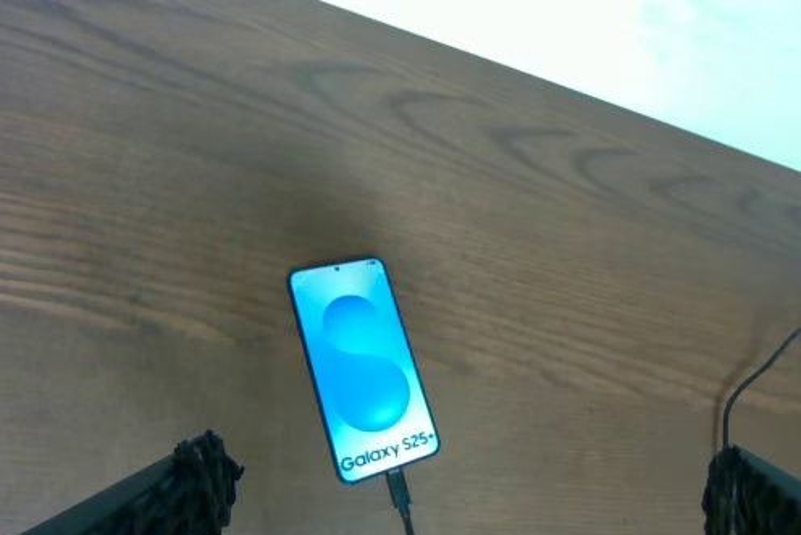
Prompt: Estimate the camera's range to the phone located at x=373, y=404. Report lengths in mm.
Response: 368 millimeters

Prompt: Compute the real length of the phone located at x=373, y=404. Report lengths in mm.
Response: 154 millimeters

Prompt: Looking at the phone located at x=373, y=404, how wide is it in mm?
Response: 73 millimeters

